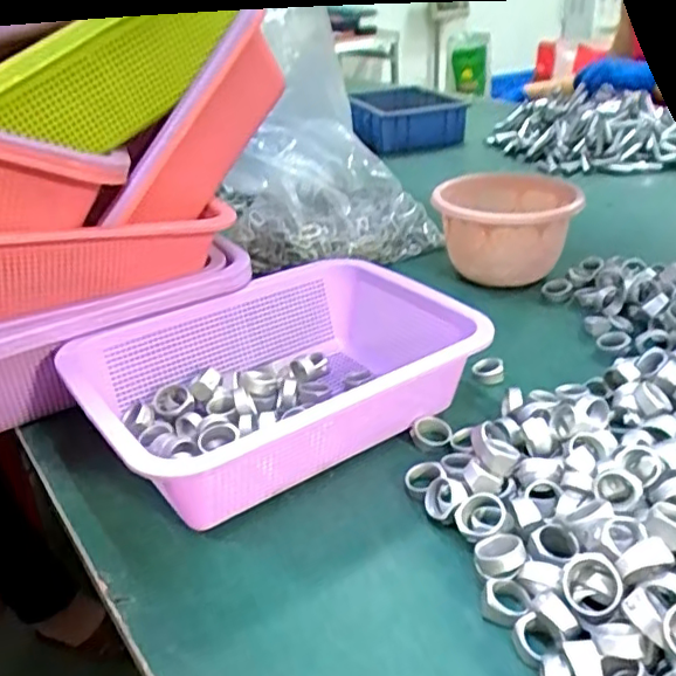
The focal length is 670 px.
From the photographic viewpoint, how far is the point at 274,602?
0.36m

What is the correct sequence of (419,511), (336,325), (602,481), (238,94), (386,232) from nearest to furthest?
(602,481) → (419,511) → (238,94) → (336,325) → (386,232)

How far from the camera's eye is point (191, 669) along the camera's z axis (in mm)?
331

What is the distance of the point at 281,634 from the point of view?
34.3 cm

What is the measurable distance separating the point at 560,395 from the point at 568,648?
0.24 meters

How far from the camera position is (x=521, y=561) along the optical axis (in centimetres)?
35.0

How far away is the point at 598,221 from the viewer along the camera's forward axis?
0.85m

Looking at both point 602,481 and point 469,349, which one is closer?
point 602,481

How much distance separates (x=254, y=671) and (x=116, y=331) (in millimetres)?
262

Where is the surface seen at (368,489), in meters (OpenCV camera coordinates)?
(0.020, 0.098, 0.437)

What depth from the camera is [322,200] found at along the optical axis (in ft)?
2.40

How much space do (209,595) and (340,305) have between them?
0.29 meters

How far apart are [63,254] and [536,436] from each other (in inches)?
13.58

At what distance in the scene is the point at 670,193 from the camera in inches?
36.43

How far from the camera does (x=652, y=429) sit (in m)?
0.44

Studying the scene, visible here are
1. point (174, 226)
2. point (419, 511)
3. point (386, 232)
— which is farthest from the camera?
point (386, 232)

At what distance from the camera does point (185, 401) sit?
1.611 ft

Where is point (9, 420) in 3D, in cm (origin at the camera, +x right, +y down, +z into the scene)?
(-24.1, 6.0, 49.5)

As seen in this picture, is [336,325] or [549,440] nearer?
[549,440]

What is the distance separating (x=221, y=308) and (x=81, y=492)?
0.17 m

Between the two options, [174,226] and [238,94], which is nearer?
[174,226]

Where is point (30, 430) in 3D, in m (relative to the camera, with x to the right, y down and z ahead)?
(-0.232, 0.070, 0.510)

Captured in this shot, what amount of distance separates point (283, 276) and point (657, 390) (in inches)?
11.84
